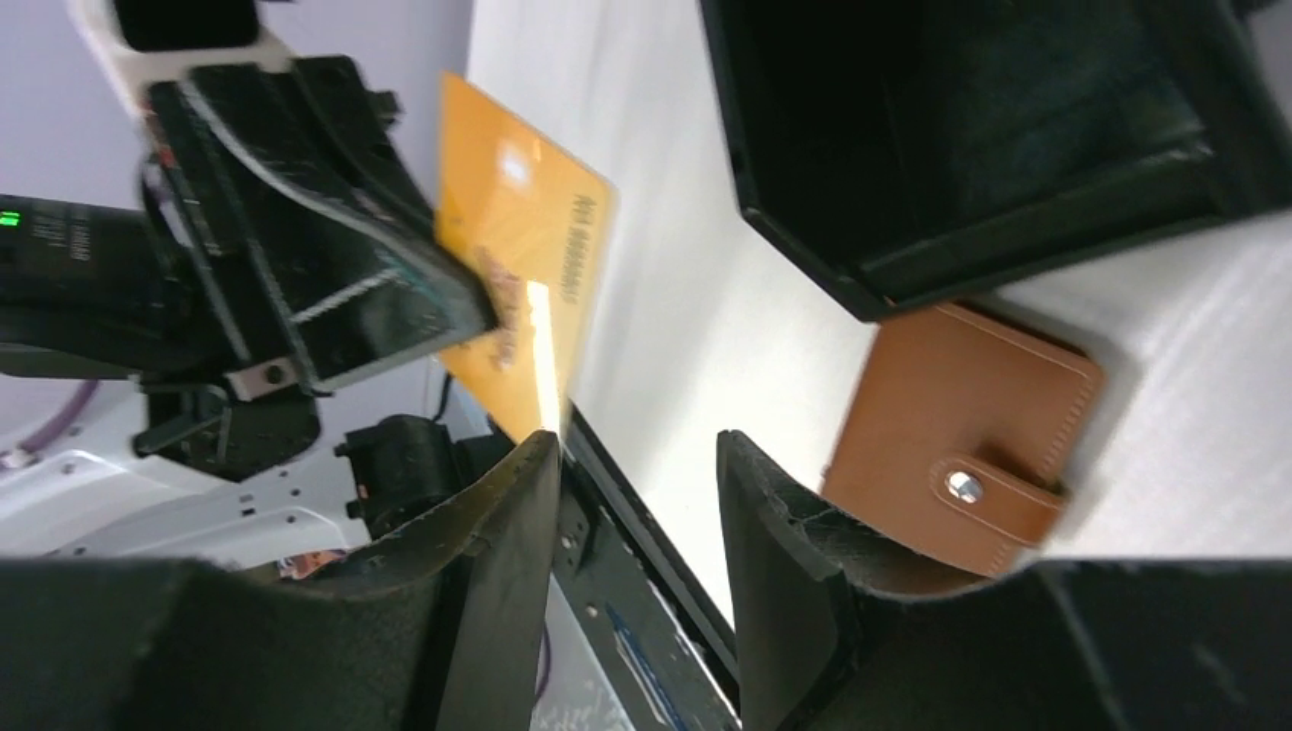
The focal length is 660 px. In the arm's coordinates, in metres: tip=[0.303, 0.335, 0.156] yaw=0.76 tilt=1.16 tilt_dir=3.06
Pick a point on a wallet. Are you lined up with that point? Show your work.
Wallet: pixel (975, 392)
Where the gripper would land if lowered straight down: (967, 388)
Error right in the picture ≈ 0.003 m
Error up in the picture ≈ 0.000 m
Picture right, in the arm's axes = (cos(yaw), sin(yaw)) = (cos(0.76), sin(0.76)) = (0.725, 0.689)
Picture up, in the arm's axes = (-sin(yaw), cos(yaw)) = (-0.689, 0.725)
Move = error right × picture right + error up × picture up = 0.003 × (0.725, 0.689) + 0.000 × (-0.689, 0.725) = (0.002, 0.002) m
New position = tip + move = (0.303, 0.335) + (0.002, 0.002) = (0.305, 0.337) m
Distance to move = √(0.002² + 0.002²) = 0.003 m
Lined up (within 0.02 m)? 0.003 < 0.02, so yes
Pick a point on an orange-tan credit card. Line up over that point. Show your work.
Orange-tan credit card: pixel (523, 220)
Where the gripper would land if lowered straight down: (967, 388)
Error right in the picture ≈ -0.010 m
Error up in the picture ≈ 0.050 m
Picture right, in the arm's axes = (cos(yaw), sin(yaw)) = (cos(0.76), sin(0.76)) = (0.725, 0.689)
Picture up, in the arm's axes = (-sin(yaw), cos(yaw)) = (-0.689, 0.725)
Move = error right × picture right + error up × picture up = -0.010 × (0.725, 0.689) + 0.050 × (-0.689, 0.725) = (-0.042, 0.029) m
New position = tip + move = (0.303, 0.335) + (-0.042, 0.029) = (0.261, 0.364) m
Distance to move = √((-0.042)² + 0.029²) = 0.051 m
Lined up before the move (within 0.02 m)? 0.051 ≥ 0.02, so no
